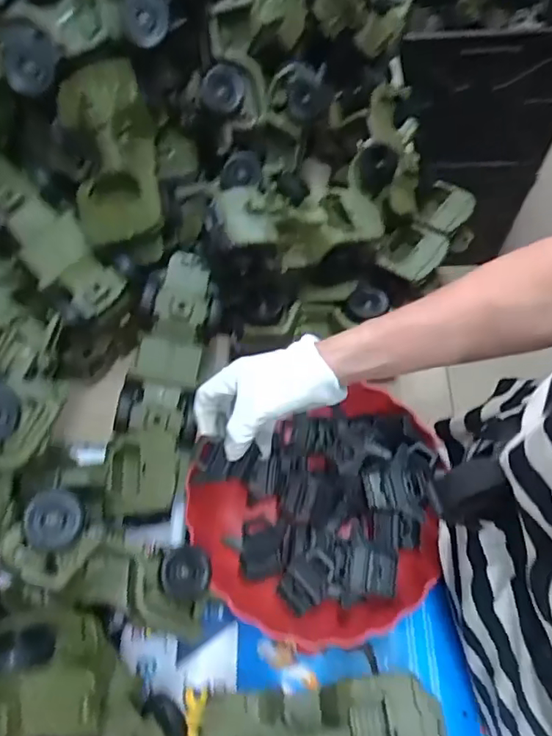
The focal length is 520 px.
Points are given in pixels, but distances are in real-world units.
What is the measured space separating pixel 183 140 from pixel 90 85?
0.141 m

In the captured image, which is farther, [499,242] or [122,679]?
[499,242]

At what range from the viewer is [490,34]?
0.972 metres

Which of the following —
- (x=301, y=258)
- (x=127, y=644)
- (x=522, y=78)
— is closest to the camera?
(x=127, y=644)

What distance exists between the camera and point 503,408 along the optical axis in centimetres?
41.5

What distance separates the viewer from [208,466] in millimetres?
441

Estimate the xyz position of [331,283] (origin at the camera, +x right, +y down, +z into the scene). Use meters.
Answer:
(0.061, -0.094, 0.573)

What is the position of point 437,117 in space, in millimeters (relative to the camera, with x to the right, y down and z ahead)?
(348, -537, 1110)

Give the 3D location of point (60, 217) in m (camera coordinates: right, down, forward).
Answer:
(-0.208, -0.145, 0.499)

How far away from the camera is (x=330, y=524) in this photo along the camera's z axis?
479 mm

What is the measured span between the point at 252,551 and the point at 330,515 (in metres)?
0.081

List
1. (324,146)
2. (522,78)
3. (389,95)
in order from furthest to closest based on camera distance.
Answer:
(522,78)
(324,146)
(389,95)

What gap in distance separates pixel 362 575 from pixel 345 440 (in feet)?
0.409

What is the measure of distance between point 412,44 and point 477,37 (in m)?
0.134

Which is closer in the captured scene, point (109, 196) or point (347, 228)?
point (109, 196)

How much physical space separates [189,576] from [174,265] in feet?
0.955

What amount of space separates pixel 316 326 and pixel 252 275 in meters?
0.099

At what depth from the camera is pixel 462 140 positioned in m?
1.166

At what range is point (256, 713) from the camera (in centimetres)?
39.1

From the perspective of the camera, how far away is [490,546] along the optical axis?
13.73 inches

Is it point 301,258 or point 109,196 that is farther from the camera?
point 301,258

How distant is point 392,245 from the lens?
607mm

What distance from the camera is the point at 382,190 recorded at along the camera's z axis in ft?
1.895
